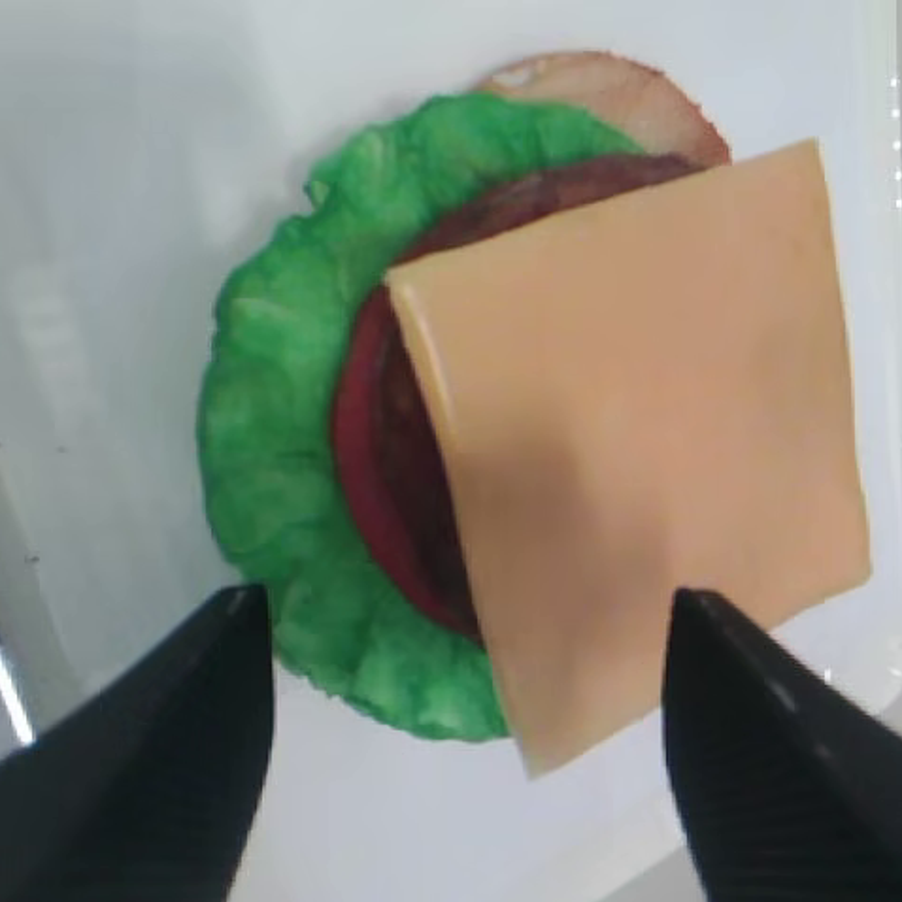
Checking alignment with the cheese located at [633, 434]: does the arm go left or right? Answer: right
Find the gripper displacement, left-right and up-down in the camera view, that aligns it with the dark red tomato slice located at [365, 434]. Measure in mm. Answer: left: 17 millimetres / up: 12 millimetres
how far do the fingers have to go forward to get to the dark red tomato slice located at [365, 434]
Measure in mm. Answer: 36 millimetres
To aim the TCP right at the cheese located at [633, 434], is that up or down in the image? Answer: up
